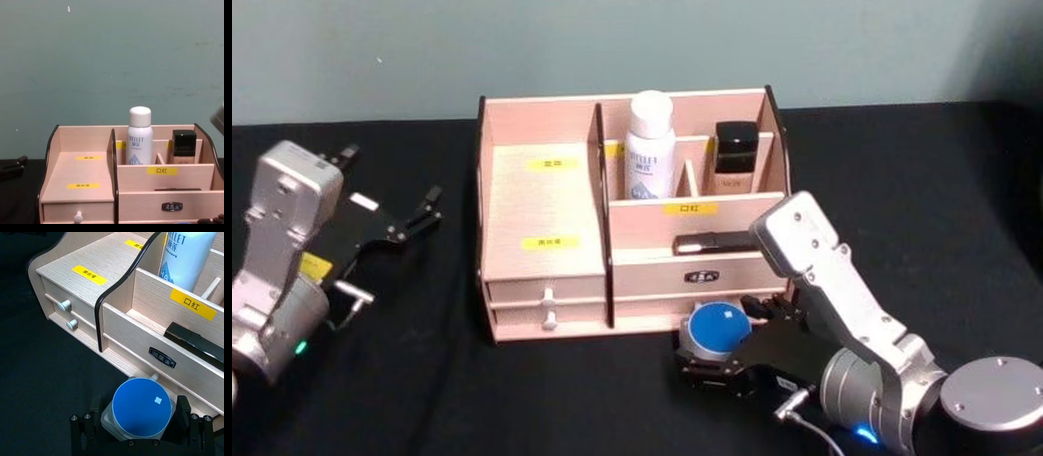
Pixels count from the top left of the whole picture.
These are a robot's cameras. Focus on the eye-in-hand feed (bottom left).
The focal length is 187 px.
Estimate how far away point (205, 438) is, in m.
0.121
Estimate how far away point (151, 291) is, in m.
0.213
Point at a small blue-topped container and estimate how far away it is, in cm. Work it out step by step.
Position in the image: (141, 408)
Edges: (113, 396), (166, 428)
Size in pixels = √((166 − 113)² + (428 − 396)²) = 62 px
Physical size ≈ 5.3 cm
Distance = focal length × physical size / size in pixels = 187 × 5.3 / 62 = 16.0 cm
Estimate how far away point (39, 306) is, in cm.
26.6
